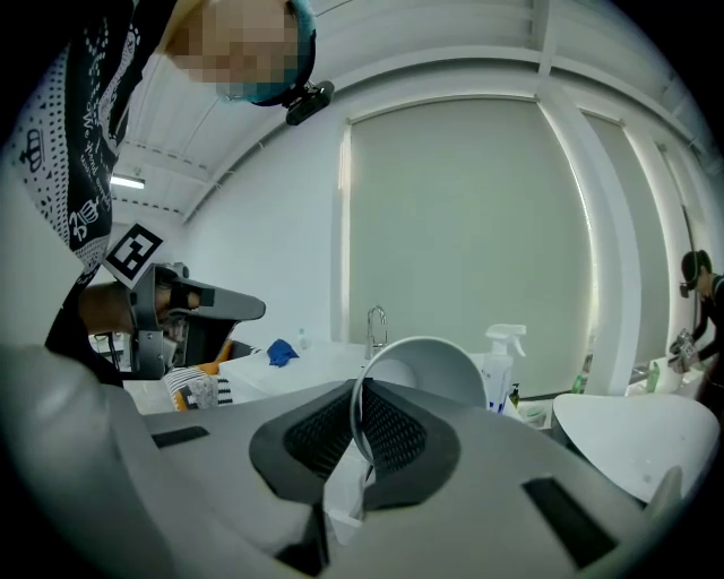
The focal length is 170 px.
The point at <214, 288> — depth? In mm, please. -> 153 millimetres.
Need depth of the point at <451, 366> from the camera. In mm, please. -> 114 millimetres.
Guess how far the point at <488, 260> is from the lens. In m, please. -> 0.766 metres.
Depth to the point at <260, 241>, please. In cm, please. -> 125.1 centimetres.
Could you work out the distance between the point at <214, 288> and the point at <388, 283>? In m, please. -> 0.894 metres.
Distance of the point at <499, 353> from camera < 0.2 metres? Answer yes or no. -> No.
